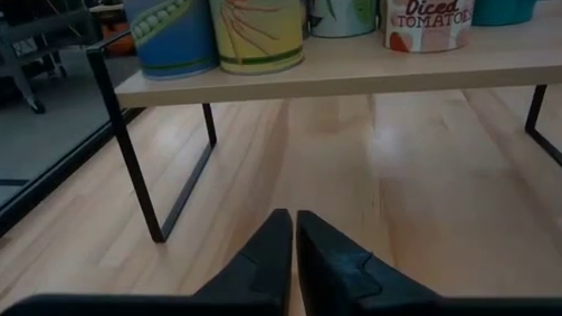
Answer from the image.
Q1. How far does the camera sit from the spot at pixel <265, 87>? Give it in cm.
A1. 24.9

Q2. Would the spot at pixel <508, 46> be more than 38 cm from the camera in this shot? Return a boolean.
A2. False

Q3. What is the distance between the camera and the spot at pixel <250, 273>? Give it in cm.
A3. 6.6

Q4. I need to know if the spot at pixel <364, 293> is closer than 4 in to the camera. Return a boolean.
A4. True

